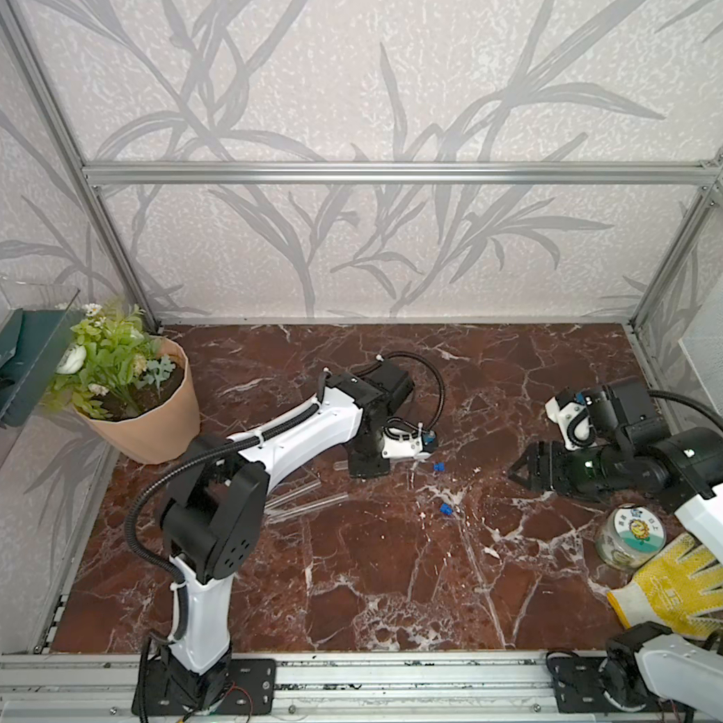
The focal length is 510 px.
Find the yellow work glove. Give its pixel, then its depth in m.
(665, 591), 0.833 m
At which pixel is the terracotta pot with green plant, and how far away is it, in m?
(136, 392), 0.954 m
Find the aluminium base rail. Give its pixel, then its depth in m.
(506, 694), 0.748 m
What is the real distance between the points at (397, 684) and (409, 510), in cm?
27.2
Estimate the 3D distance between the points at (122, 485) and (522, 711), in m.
0.772
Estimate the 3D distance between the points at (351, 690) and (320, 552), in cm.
21.0
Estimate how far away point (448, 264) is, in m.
1.154
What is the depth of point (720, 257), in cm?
99.9
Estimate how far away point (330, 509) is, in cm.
93.2
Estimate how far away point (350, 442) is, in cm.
76.2
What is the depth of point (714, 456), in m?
0.497
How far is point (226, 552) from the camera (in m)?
0.499
